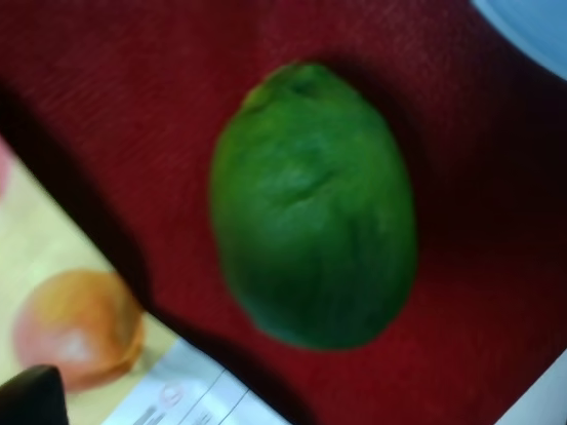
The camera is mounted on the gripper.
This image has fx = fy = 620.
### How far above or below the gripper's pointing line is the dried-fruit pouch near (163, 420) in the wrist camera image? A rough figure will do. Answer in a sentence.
In the wrist view, the vertical jog that puts the tool tip in line with the dried-fruit pouch near (163, 420) is 6 centimetres down.

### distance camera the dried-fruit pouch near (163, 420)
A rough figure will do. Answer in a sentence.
The range from the camera to the dried-fruit pouch near (163, 420) is 21 centimetres.

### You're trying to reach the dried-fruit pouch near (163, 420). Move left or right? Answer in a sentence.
Compared with the jaws, the dried-fruit pouch near (163, 420) is off to the left.

